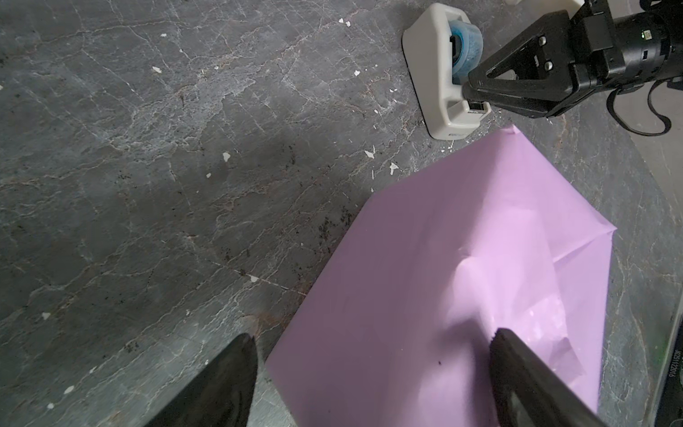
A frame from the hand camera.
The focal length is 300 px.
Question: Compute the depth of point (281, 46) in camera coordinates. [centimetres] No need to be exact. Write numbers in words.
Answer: Twenty-four centimetres.

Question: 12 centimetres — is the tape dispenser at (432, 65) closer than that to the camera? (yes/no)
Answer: No.

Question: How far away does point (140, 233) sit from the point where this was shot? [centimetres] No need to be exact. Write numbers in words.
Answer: Eighteen centimetres.

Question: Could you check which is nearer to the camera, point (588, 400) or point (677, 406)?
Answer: Point (588, 400).

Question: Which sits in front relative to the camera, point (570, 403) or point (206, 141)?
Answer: Point (570, 403).

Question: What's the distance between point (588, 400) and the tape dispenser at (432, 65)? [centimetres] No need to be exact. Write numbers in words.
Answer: Twenty-five centimetres.

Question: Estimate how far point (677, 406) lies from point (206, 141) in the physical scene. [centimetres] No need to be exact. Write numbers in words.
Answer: Fifty-five centimetres.

